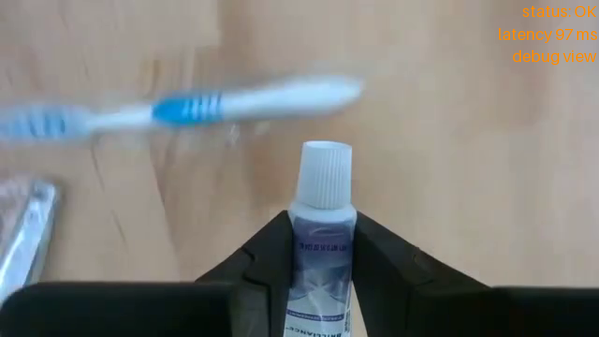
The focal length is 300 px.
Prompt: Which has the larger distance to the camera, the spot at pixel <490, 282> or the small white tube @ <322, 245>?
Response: the spot at pixel <490, 282>

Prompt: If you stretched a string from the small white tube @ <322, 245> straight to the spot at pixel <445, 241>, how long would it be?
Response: around 9 centimetres

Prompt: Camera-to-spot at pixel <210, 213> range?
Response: around 15 centimetres

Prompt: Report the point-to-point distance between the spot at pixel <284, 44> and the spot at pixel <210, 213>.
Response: around 9 centimetres

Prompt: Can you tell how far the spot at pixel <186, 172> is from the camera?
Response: around 15 centimetres

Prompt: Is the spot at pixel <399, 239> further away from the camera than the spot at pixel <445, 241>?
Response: no

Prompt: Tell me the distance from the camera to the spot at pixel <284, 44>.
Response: around 14 centimetres

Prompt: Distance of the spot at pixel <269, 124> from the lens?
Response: around 14 centimetres

